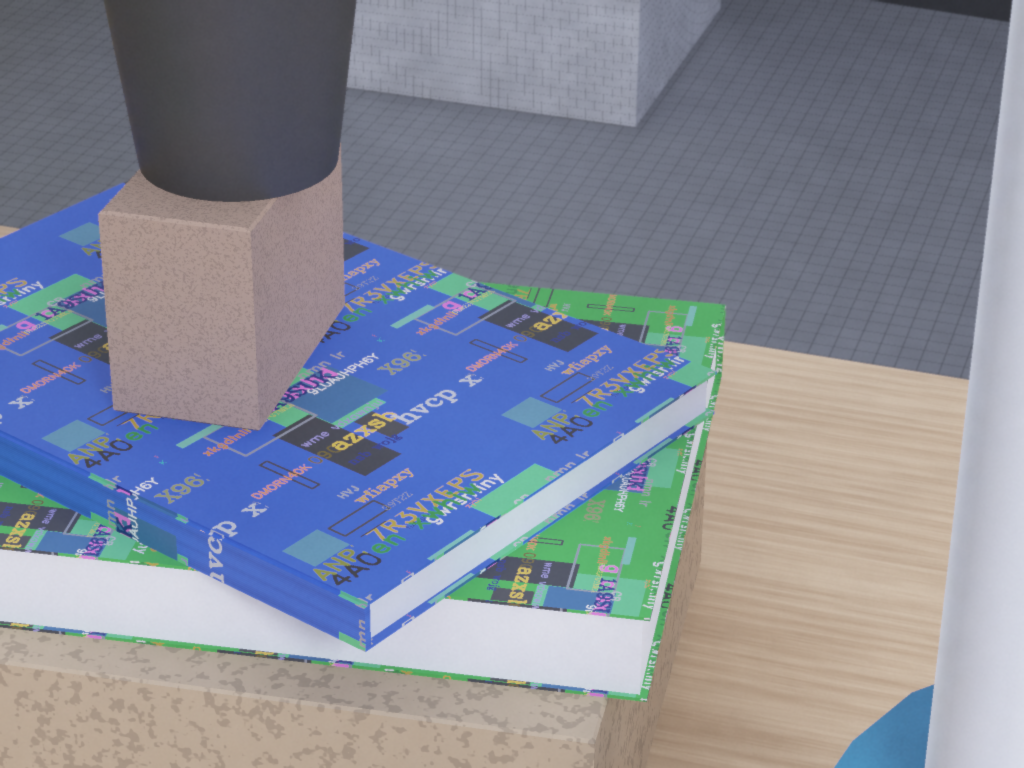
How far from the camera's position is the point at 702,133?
11.112 ft

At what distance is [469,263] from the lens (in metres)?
3.048

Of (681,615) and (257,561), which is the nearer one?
(257,561)

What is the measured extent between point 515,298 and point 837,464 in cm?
19.4

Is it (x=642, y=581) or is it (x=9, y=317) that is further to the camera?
(x=9, y=317)

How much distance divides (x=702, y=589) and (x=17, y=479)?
245mm

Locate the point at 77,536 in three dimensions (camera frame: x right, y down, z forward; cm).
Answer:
(-11.1, 3.9, 66.0)

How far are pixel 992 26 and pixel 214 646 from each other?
3221 mm

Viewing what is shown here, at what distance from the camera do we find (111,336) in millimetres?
676

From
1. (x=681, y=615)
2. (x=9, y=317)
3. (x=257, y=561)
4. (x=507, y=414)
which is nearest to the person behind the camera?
(x=257, y=561)

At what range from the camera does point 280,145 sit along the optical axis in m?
0.658

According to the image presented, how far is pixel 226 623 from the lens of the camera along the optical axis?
25.82 inches

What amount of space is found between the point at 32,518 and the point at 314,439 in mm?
76

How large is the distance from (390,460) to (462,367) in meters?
0.053

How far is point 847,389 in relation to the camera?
94.3cm

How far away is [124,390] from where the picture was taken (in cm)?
68.3

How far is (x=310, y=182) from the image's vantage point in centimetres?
67.1

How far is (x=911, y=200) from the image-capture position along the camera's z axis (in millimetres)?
3212

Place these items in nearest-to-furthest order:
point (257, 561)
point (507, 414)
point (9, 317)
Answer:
point (257, 561) → point (507, 414) → point (9, 317)

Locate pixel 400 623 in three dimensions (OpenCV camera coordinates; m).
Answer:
(-0.027, 0.058, 0.625)

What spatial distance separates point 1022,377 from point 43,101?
10.296 ft

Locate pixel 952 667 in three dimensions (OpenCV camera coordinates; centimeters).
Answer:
(8.0, 5.2, 46.8)
